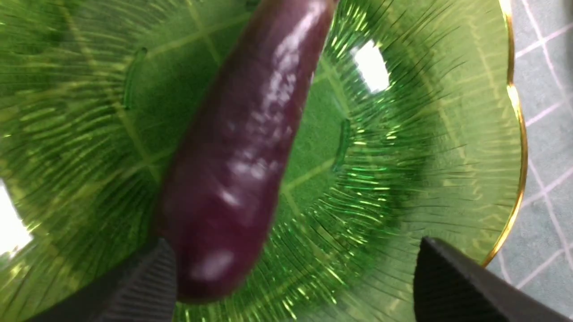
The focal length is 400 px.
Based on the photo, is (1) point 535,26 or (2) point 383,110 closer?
(2) point 383,110

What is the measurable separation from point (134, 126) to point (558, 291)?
260 millimetres

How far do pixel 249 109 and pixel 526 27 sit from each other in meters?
0.20

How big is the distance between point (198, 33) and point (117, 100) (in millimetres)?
46

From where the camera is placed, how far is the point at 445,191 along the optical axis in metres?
0.20

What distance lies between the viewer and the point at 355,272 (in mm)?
193

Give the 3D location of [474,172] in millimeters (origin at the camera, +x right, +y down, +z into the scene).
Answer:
(90, 3, 197)

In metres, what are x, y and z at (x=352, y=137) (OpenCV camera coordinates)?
(0.032, -0.015, 0.203)

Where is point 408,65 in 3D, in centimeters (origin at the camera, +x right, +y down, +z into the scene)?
(6.2, -5.2, 20.9)

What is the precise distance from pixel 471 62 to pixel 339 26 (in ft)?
0.22

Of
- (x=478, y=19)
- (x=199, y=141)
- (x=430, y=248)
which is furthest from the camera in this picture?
(x=478, y=19)

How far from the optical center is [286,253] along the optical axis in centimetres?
18.8

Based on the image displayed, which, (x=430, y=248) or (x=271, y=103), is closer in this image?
(x=430, y=248)

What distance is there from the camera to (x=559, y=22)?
25.7cm

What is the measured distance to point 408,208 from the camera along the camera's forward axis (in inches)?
7.97

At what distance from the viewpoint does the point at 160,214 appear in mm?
132

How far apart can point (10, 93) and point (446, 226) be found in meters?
0.19

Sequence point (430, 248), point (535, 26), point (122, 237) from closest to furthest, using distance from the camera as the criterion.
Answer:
point (430, 248) < point (122, 237) < point (535, 26)

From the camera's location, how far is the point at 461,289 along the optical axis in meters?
0.09

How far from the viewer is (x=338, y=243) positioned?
0.20 meters

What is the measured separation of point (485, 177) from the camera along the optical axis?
0.19 meters

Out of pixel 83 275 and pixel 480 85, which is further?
pixel 480 85

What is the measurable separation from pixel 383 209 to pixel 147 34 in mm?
136
